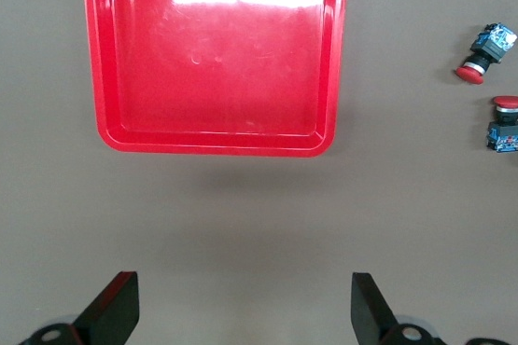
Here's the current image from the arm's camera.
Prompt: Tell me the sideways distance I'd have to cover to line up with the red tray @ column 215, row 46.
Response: 65 mm to the left.

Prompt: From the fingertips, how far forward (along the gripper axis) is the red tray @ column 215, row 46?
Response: ~355 mm.

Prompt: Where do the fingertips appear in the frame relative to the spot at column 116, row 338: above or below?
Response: Above.

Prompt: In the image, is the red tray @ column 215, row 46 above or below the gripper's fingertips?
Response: Above.

